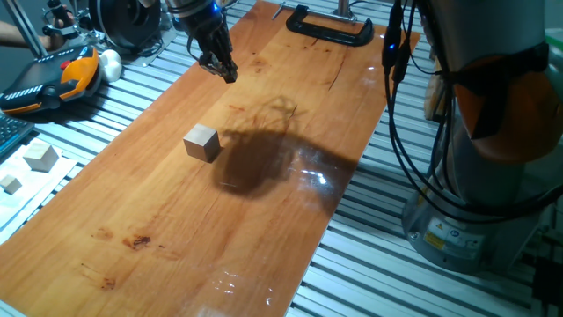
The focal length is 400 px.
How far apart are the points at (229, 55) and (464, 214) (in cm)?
53.3
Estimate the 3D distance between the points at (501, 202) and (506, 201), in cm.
0.7
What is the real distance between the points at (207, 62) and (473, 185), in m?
0.51
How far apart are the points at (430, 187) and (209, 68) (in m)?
0.46
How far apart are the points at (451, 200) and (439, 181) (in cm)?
3.7
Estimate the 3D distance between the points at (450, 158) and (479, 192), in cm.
7.1
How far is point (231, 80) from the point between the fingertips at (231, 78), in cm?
1.8
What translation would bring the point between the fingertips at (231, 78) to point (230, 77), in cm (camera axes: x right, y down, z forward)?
0.1, 0.0, -2.0
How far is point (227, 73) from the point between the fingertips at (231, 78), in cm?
3.3
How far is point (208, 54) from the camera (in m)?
0.78
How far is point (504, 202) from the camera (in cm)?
65.0
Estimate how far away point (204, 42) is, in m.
0.75
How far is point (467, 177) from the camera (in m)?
0.66
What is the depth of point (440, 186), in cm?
69.2
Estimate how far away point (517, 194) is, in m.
0.65
